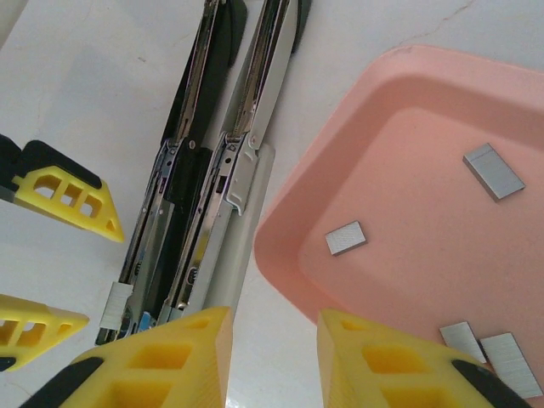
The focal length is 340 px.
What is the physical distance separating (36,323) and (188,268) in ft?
0.25

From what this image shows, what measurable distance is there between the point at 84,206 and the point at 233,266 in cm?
9.2

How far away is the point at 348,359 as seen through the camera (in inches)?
2.54

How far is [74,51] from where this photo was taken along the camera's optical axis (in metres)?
0.39

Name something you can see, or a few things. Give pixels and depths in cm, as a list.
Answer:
- pink tray (289, 212): 17.0 cm

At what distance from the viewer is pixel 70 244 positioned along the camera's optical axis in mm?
283

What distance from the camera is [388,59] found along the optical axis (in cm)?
15.8

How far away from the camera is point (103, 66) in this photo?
0.35m

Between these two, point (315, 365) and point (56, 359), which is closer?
point (315, 365)

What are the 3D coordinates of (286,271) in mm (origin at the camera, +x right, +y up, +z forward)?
(8, -35, 172)

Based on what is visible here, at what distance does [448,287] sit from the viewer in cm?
15.5

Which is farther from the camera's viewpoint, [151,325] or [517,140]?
[151,325]

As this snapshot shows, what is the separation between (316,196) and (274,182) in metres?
0.04

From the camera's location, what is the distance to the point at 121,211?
0.27m

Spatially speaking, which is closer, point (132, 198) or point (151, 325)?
point (151, 325)

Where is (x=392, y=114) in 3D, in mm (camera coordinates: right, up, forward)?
(70, 51, 190)

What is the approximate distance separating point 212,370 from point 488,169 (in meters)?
0.15

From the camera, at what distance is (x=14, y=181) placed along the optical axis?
143mm
